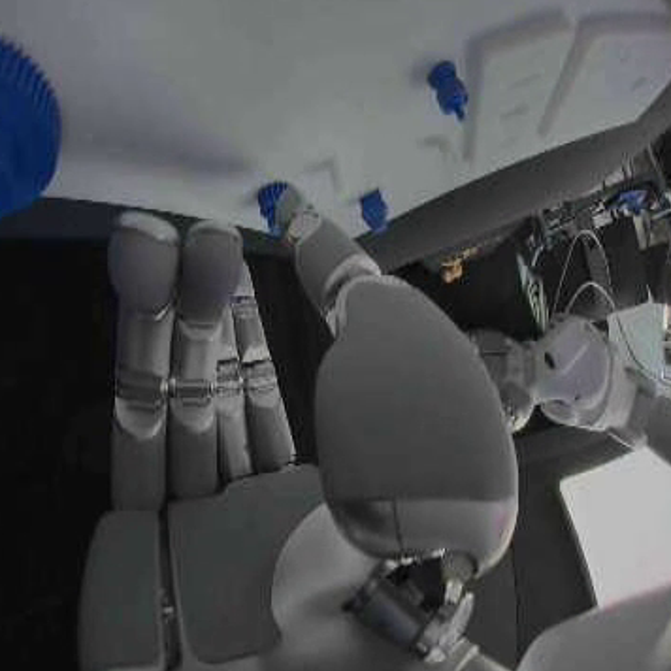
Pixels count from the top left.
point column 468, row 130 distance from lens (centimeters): 13
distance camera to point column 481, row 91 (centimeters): 9
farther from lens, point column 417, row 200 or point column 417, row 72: point column 417, row 200
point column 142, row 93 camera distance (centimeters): 5
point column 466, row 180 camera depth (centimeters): 21
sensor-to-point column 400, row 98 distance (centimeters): 10
